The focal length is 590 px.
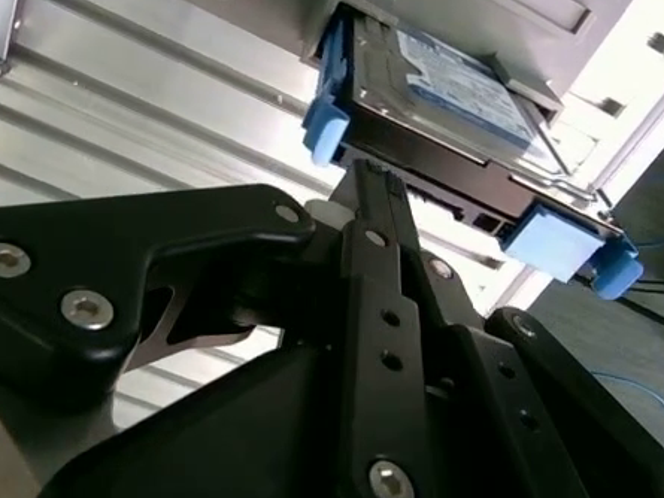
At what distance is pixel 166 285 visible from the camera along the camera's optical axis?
0.095m

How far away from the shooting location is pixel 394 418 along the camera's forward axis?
74 mm

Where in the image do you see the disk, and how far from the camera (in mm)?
(448,103), 211 mm

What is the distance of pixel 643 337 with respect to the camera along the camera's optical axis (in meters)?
1.468

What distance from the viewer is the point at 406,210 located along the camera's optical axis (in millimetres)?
146

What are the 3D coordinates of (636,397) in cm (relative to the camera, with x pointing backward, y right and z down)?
(-158.1, 81.2, 39.6)

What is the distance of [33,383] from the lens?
0.070 m

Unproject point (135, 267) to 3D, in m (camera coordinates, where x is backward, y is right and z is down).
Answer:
(-0.083, -0.028, 0.003)

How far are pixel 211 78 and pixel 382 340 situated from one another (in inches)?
10.76

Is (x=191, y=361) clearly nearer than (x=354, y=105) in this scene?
No

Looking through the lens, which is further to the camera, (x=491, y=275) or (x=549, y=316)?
(x=549, y=316)

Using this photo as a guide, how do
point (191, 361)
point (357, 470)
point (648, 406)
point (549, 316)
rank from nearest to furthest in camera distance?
point (357, 470), point (191, 361), point (549, 316), point (648, 406)

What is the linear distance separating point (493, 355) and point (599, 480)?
0.025 metres

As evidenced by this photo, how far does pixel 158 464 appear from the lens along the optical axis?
6.3 cm

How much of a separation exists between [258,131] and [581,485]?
295 mm

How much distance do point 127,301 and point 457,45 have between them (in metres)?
0.271

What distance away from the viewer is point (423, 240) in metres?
0.384

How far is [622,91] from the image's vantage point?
0.325 m
